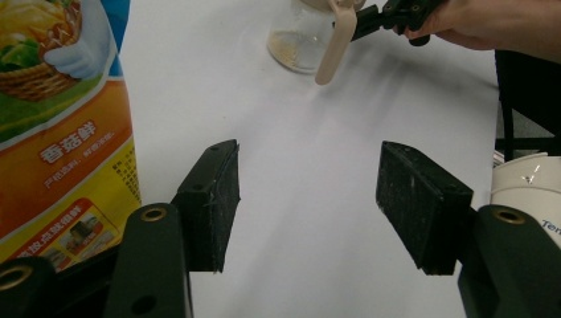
The camera's distance to the spot at pixel [197, 29] is greater than its distance to the spot at pixel [192, 104] by 5 cm.
